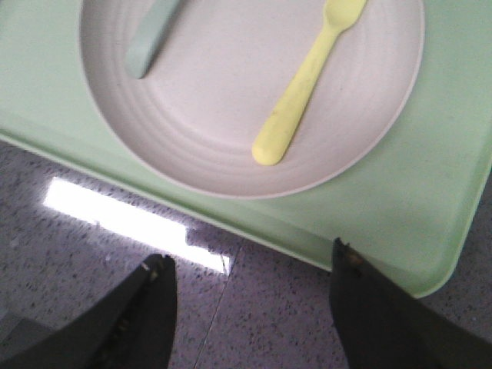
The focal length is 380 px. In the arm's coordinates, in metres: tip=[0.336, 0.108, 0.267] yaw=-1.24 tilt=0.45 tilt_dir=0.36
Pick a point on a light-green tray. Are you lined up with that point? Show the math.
Light-green tray: pixel (402, 205)
Spot straight below the gripper: (255, 239)
Gap right in the picture ≈ 0.105 m
Gap up in the picture ≈ 0.022 m
Picture right, in the arm's axes = (cos(yaw), sin(yaw)) = (cos(-1.24), sin(-1.24)) = (0.325, -0.946)
Picture up, in the arm's axes = (-sin(yaw), cos(yaw)) = (0.946, 0.325)
Move = gap right × picture right + gap up × picture up = 0.105 × (0.325, -0.946) + 0.022 × (0.946, 0.325) = (0.055, -0.092) m
New position = tip + move = (0.336, 0.108) + (0.055, -0.092) = (0.391, 0.016) m
Length of the move = √(0.055² + (-0.092)²) = 0.107 m
Lined up (within 0.02 m)? 0.107 ≥ 0.02, so no
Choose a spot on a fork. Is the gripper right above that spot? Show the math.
Fork: pixel (340, 13)
Spot straight below the gripper: (255, 239)
Gap right in the picture ≈ 0.065 m
Gap up in the picture ≈ 0.158 m
Picture right, in the arm's axes = (cos(yaw), sin(yaw)) = (cos(-1.24), sin(-1.24)) = (0.325, -0.946)
Picture up, in the arm's axes = (-sin(yaw), cos(yaw)) = (0.946, 0.325)
Move = gap right × picture right + gap up × picture up = 0.065 × (0.325, -0.946) + 0.158 × (0.946, 0.325) = (0.171, -0.010) m
New position = tip + move = (0.336, 0.108) + (0.171, -0.010) = (0.507, 0.098) m
Length of the move = √(0.171² + (-0.010)²) = 0.171 m
Lined up (within 0.02 m)? 0.171 ≥ 0.02, so no
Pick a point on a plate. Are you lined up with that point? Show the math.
Plate: pixel (190, 119)
Spot straight below the gripper: (255, 239)
Gap right in the picture ≈ -0.044 m
Gap up in the picture ≈ 0.086 m
Picture right, in the arm's axes = (cos(yaw), sin(yaw)) = (cos(-1.24), sin(-1.24)) = (0.325, -0.946)
Picture up, in the arm's axes = (-sin(yaw), cos(yaw)) = (0.946, 0.325)
Move = gap right × picture right + gap up × picture up = -0.044 × (0.325, -0.946) + 0.086 × (0.946, 0.325) = (0.067, 0.070) m
New position = tip + move = (0.336, 0.108) + (0.067, 0.070) = (0.403, 0.178) m
Length of the move = √(0.067² + 0.070²) = 0.097 m
Lined up (within 0.02 m)? 0.097 ≥ 0.02, so no
